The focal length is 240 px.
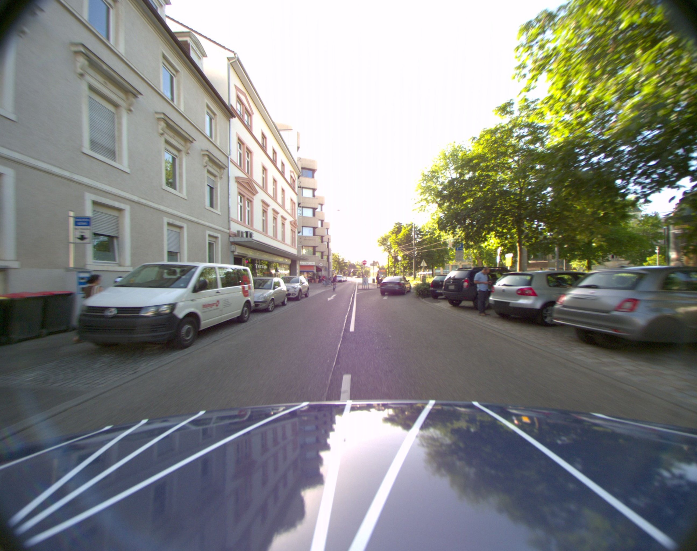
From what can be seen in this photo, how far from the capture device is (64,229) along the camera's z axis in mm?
6776

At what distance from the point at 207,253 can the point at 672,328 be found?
52.2ft

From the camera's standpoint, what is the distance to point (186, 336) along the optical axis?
17.6 feet

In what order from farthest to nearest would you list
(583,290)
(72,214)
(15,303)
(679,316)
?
(72,214), (15,303), (583,290), (679,316)

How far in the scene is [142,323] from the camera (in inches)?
180

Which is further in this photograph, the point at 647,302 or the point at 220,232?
the point at 220,232

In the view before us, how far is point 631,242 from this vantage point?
29223mm

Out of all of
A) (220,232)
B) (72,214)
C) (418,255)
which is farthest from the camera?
(418,255)

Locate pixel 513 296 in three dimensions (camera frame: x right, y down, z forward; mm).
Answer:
(4432, 489, 6623)

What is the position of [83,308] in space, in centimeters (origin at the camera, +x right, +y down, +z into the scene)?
(-512, 58, 470)

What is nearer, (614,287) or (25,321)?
(614,287)

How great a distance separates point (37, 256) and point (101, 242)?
3596mm

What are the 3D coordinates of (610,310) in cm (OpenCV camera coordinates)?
(453, 56, 424)

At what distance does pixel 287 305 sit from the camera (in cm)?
1361

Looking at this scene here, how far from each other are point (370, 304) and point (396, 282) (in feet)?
14.1

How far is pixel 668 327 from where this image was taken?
12.3ft

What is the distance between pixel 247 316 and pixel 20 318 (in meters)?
4.83

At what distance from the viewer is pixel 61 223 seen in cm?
669

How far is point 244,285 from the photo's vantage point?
834 cm

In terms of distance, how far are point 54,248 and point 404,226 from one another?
5414cm

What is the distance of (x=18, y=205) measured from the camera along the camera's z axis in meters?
5.87

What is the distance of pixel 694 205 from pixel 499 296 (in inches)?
226
